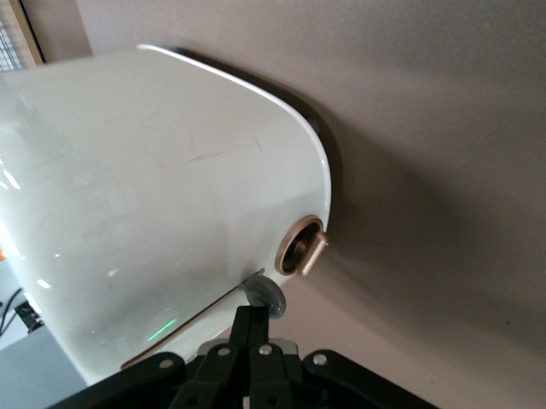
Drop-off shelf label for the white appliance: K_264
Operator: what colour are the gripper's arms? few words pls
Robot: black
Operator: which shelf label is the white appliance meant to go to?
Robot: It should go to the shelf labelled K_264.
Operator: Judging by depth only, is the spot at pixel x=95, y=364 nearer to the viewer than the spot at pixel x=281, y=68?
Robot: yes
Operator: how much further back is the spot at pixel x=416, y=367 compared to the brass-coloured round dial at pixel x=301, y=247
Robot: 3.5cm
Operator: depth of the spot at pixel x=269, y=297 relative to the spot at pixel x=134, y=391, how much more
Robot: 6.4cm
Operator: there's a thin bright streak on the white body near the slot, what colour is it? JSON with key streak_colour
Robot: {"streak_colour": "green"}
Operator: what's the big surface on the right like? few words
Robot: plain, smooth, pinkish-beige
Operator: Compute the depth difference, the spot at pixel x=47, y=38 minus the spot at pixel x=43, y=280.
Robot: 41.8cm
